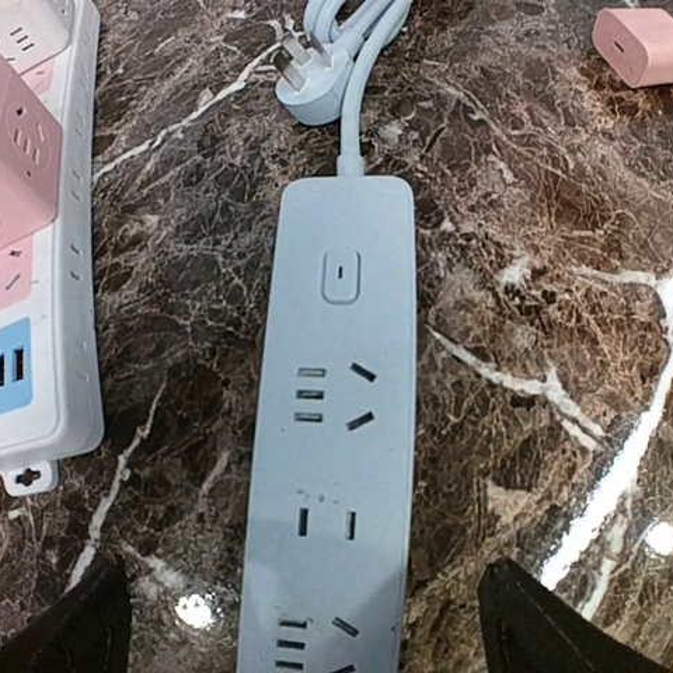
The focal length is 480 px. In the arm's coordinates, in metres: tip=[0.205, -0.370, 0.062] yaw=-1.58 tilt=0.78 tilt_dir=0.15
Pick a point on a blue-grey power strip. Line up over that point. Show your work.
Blue-grey power strip: pixel (332, 422)
Going straight down, the gripper lands at: (325, 577)
Error right in the image ≈ 0.003 m
Error up in the image ≈ 0.041 m
Image right, in the arm's axes = (cos(yaw), sin(yaw)) = (cos(-1.58), sin(-1.58)) = (-0.009, -1.000)
Image up, in the arm's axes = (-sin(yaw), cos(yaw)) = (1.000, -0.009)
Move = error right × image right + error up × image up = 0.003 × (-0.009, -1.000) + 0.041 × (1.000, -0.009) = (0.041, -0.003) m
Goal = tip + move = (0.205, -0.370) + (0.041, -0.003) = (0.246, -0.373) m
Length of the move = √(0.041² + (-0.003)²) = 0.041 m
Already lined up (within 0.02 m)? 0.041 ≥ 0.02, so no
